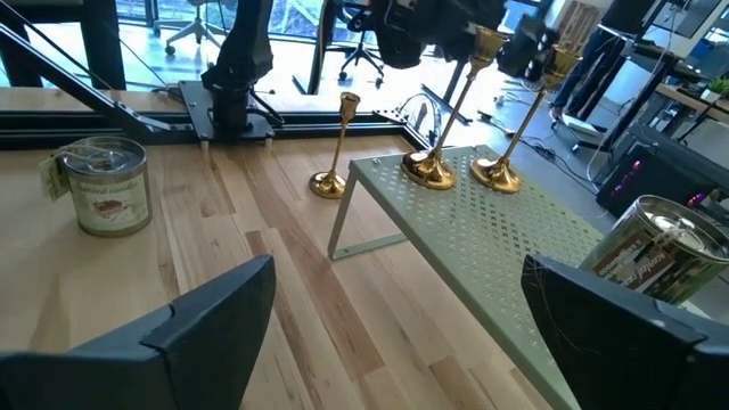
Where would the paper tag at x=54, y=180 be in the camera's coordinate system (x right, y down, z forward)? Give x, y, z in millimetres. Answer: [-338, -26, 387]
